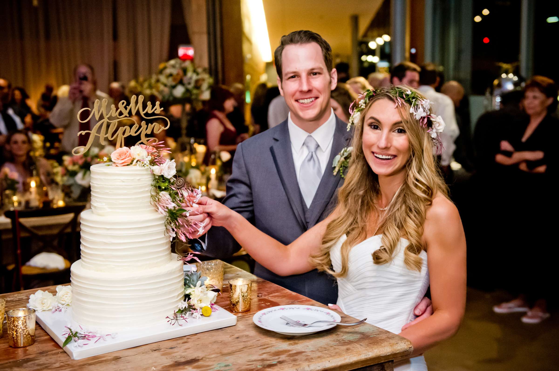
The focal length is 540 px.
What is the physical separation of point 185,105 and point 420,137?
13.2 ft

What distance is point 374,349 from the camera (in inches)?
59.7

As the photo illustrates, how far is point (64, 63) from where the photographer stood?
944cm

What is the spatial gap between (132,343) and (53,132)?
6.75 metres

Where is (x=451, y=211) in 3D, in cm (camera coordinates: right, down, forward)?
(65, 10, 203)

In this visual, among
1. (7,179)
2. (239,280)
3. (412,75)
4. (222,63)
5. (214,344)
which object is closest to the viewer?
(214,344)

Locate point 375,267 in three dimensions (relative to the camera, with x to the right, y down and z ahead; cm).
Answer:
(38, 32, 212)

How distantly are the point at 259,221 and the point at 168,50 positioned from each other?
7.59 m

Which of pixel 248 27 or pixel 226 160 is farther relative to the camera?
pixel 248 27

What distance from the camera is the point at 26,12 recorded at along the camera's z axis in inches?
364

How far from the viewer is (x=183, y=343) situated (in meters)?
1.58

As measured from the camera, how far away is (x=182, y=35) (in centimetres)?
948

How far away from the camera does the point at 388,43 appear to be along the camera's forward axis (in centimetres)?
852

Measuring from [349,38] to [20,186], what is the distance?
231 inches

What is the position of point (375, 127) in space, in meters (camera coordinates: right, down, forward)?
(0.39, -0.23, 2.20)

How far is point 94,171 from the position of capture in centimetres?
169

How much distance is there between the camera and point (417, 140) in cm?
212

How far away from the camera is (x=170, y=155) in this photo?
19.9 ft

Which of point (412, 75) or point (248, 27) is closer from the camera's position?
point (412, 75)

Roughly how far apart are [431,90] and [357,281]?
13.3 ft

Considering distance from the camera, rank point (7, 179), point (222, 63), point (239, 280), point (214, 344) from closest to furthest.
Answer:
point (214, 344) < point (239, 280) < point (7, 179) < point (222, 63)

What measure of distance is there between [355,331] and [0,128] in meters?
6.10
